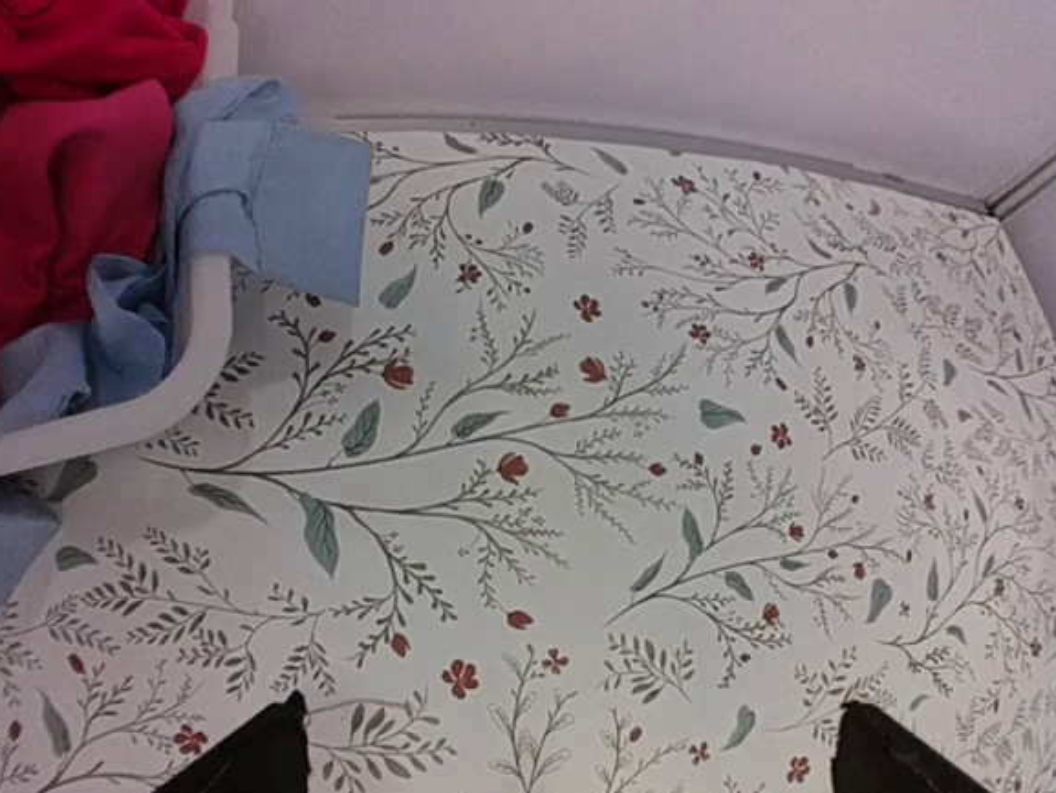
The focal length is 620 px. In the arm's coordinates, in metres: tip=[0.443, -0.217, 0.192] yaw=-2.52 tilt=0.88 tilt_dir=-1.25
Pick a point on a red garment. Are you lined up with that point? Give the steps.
Red garment: pixel (81, 59)
Spot straight below the gripper: (431, 694)
Gap right in the picture ≈ -0.176 m
Gap up in the picture ≈ 0.200 m
Picture right, in the arm's axes = (cos(yaw), sin(yaw)) = (cos(-2.52), sin(-2.52)) = (-0.813, -0.582)
Picture up, in the arm's axes = (-sin(yaw), cos(yaw)) = (0.582, -0.813)
Move = gap right * picture right + gap up * picture up = -0.176 * (-0.813, -0.582) + 0.200 * (0.582, -0.813) = (0.259, -0.060) m
Goal = tip + move = (0.443, -0.217) + (0.259, -0.060) = (0.702, -0.277) m
Length of the move = sqrt(0.259^2 + (-0.060)^2) = 0.266 m
Lined up (within 0.02 m)? 0.266 >= 0.02, so no
